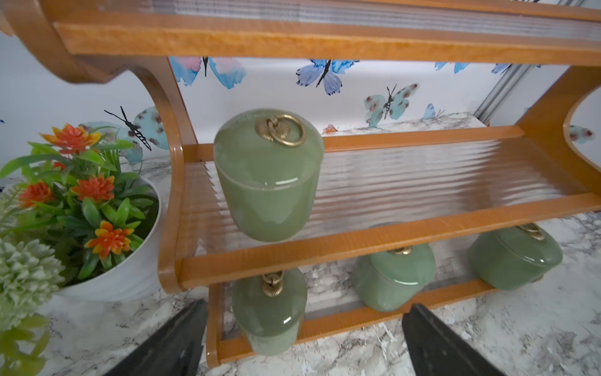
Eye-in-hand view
* **TCP to the flower pot at (123, 279) along tool axis:** 8.8 centimeters.
* **the flower pot at (123, 279) lateral displacement:** Left 18.0 centimeters.
